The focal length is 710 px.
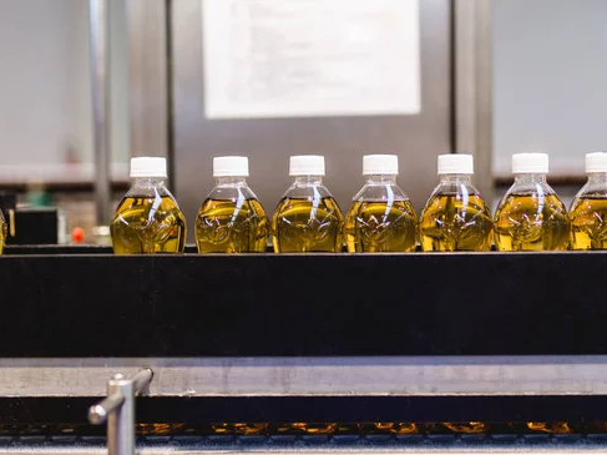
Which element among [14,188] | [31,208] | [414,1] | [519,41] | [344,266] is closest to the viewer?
[344,266]

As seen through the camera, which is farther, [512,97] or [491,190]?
[512,97]

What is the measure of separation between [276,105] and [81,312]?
0.76 m

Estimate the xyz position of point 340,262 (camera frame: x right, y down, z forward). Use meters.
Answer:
(0.04, 0.04, 0.74)

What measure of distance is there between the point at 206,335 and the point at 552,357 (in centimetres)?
37

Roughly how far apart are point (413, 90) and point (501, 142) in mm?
3596

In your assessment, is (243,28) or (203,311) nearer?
(203,311)

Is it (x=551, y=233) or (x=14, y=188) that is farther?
(x=14, y=188)

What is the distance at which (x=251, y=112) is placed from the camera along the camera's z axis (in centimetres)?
142

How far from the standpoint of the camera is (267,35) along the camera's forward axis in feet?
4.58

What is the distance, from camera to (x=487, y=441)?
762mm

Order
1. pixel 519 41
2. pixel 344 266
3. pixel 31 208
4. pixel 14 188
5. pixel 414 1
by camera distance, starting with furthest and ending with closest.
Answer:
1. pixel 519 41
2. pixel 14 188
3. pixel 414 1
4. pixel 31 208
5. pixel 344 266

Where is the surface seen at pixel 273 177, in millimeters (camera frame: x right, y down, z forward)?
(-61, -102, 1450)

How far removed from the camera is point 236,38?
1.40m

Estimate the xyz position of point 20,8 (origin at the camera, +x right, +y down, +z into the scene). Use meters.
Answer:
(-1.78, -1.38, 4.51)

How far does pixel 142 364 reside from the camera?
766 mm

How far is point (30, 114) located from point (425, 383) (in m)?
4.29

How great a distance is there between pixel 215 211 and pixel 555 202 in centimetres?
41

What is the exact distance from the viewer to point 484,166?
4.61 feet

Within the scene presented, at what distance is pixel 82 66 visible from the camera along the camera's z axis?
465 cm

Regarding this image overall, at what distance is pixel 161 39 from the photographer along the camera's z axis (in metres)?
1.41

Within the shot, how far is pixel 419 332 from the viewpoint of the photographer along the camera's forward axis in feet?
2.45

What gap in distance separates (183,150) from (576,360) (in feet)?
3.03
